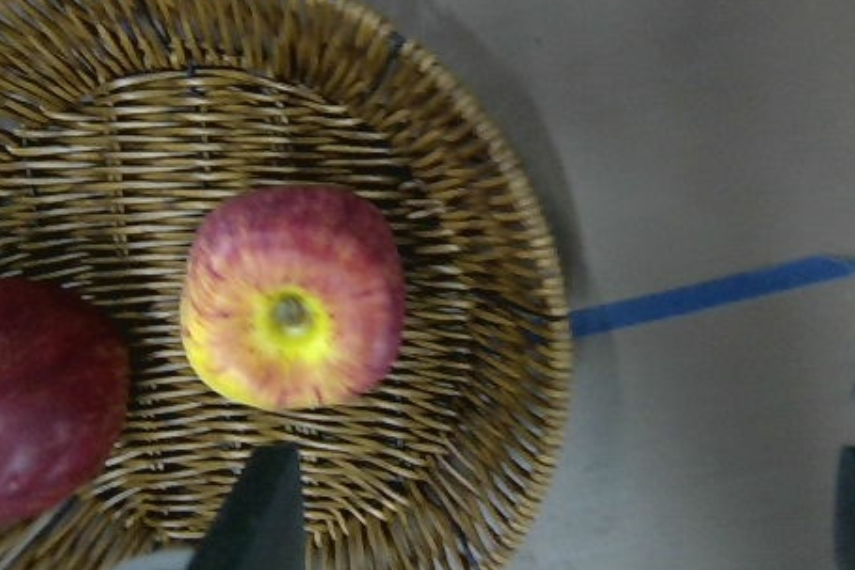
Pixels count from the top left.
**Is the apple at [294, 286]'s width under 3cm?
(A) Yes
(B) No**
(B)

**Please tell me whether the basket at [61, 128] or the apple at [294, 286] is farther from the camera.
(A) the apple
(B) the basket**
(B)

